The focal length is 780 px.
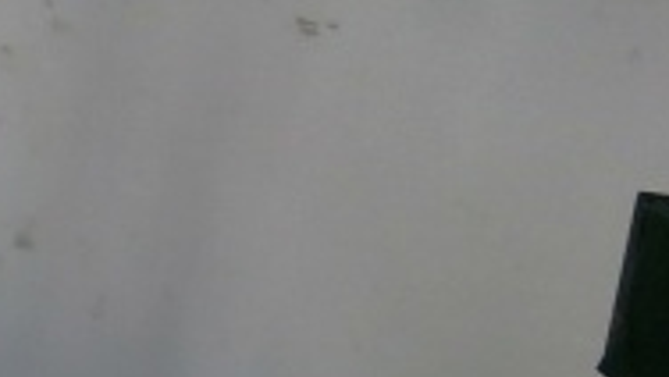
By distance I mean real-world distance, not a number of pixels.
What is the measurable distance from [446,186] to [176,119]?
110 mm

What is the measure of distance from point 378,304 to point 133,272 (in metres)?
0.101

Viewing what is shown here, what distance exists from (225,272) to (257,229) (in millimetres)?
22

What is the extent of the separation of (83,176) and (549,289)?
191 millimetres

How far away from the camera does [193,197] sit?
308 mm

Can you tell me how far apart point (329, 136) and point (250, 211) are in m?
0.043

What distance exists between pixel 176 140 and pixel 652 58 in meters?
0.184

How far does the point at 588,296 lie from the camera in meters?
0.326

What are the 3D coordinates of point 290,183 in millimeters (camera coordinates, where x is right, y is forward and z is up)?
(-19, 311, 2)

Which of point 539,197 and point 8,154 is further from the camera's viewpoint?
point 539,197

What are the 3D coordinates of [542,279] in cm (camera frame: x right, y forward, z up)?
(8.0, 32.4, -3.6)

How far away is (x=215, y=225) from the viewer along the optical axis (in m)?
0.310

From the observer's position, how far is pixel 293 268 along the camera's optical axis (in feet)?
1.033

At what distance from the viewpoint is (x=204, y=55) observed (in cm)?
30.2

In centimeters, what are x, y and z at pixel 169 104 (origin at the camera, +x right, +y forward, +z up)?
(-6.6, 30.3, 3.3)

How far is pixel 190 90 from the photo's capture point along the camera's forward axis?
30.3 centimetres

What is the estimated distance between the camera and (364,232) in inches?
12.42

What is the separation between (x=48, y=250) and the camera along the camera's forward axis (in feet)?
1.001

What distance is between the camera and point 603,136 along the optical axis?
0.319m
